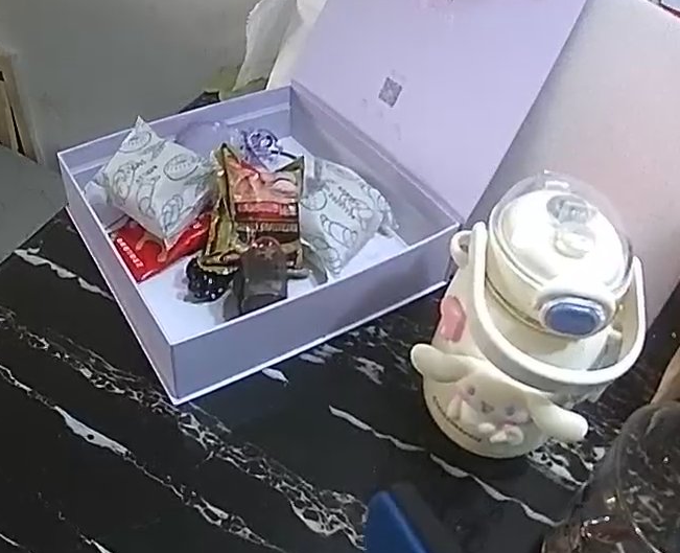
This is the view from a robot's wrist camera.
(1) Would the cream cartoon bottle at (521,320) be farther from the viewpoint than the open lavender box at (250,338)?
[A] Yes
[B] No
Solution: [B] No
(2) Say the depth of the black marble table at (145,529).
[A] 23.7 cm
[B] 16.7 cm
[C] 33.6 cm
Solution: [C] 33.6 cm
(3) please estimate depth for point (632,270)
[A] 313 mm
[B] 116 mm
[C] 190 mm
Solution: [A] 313 mm
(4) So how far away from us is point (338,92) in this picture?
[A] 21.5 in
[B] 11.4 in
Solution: [A] 21.5 in
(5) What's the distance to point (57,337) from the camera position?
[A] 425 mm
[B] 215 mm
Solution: [A] 425 mm
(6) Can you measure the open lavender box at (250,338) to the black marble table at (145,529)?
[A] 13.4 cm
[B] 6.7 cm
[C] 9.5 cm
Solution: [A] 13.4 cm
